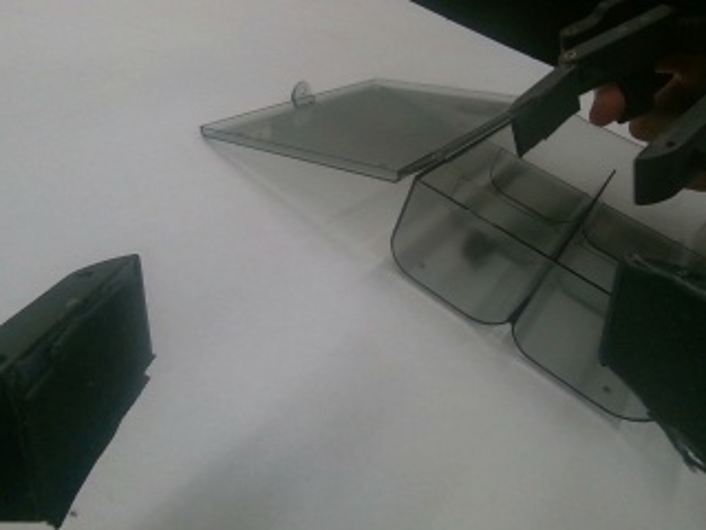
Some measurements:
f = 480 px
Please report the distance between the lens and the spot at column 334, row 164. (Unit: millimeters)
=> about 215 mm
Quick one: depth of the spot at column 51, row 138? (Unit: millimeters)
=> about 221 mm
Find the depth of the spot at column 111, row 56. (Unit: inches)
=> about 11.9 in
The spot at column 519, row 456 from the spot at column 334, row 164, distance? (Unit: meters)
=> about 0.136 m
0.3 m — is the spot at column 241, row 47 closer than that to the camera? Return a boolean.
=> false
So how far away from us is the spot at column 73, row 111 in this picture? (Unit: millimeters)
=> about 243 mm
